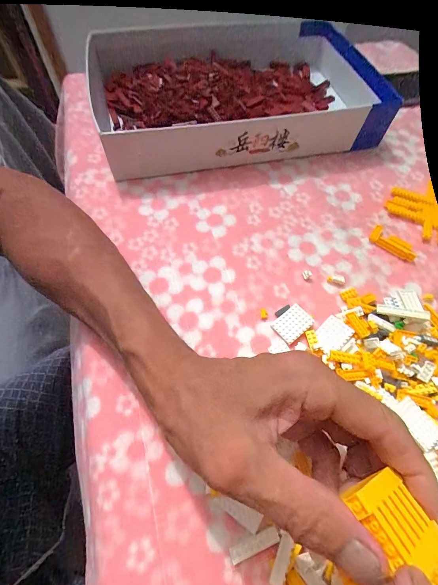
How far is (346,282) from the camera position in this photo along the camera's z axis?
11.37 inches

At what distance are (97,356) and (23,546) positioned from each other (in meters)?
0.264

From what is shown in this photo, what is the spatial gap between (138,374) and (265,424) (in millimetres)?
77

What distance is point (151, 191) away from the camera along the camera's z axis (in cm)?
33.6

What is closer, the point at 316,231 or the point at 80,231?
the point at 80,231

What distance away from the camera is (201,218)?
32.3 cm

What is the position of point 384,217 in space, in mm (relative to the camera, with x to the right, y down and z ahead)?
(191, -87, 340)

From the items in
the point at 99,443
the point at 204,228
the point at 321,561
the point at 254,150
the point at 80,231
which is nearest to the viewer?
the point at 321,561

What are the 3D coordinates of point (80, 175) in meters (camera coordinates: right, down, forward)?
(-0.161, -0.137, 0.343)

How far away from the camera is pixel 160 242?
30.2 centimetres

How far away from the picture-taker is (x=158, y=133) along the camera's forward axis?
297 millimetres

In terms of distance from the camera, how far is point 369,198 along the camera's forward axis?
0.353 meters

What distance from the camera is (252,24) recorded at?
0.534m

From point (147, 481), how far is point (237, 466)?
115 millimetres

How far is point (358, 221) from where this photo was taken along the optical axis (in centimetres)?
33.4

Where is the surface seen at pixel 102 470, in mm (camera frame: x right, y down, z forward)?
(-81, 123, 203)

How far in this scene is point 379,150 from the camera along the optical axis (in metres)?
0.404

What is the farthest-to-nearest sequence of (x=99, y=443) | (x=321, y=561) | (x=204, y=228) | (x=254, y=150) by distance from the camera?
(x=254, y=150) > (x=204, y=228) > (x=99, y=443) > (x=321, y=561)

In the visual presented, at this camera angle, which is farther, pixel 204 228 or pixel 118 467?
pixel 204 228

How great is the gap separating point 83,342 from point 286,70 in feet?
1.714

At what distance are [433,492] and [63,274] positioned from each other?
0.246 m

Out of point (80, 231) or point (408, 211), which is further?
point (408, 211)

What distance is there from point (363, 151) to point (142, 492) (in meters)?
0.454
